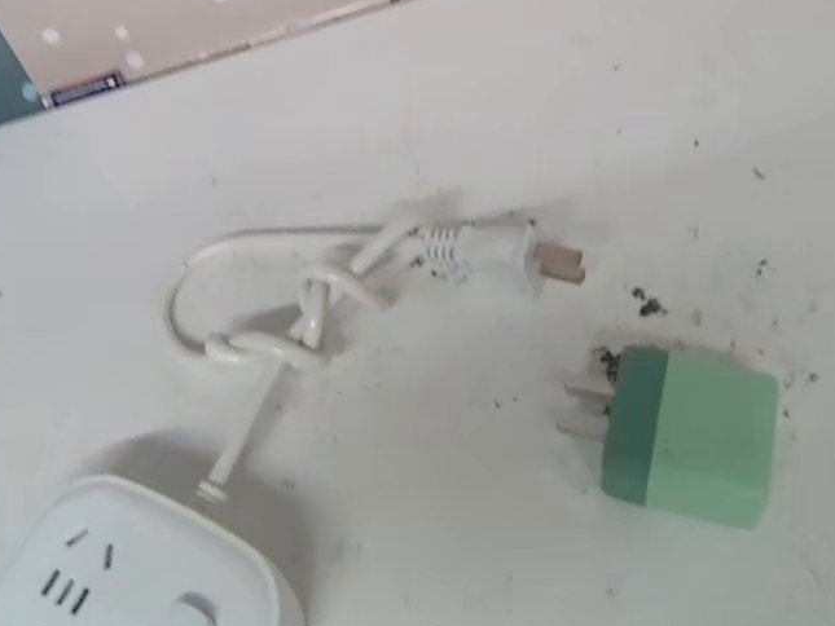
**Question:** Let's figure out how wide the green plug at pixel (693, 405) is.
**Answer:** 4.6cm

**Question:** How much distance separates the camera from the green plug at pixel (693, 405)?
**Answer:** 25.8cm

